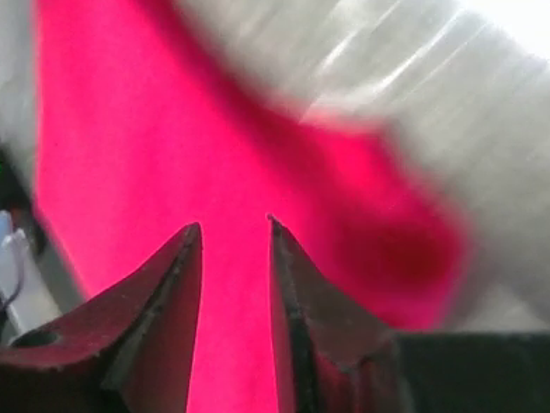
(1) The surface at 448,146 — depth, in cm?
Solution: It's about 14.0 centimeters away.
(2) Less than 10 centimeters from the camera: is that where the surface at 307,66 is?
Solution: No
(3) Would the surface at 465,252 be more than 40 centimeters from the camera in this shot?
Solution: No
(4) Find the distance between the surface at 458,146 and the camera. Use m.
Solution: Depth: 0.138 meters.
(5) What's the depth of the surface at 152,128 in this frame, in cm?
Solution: It's 24.3 centimeters away.
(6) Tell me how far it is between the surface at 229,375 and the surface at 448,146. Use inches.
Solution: It's about 5.9 inches.
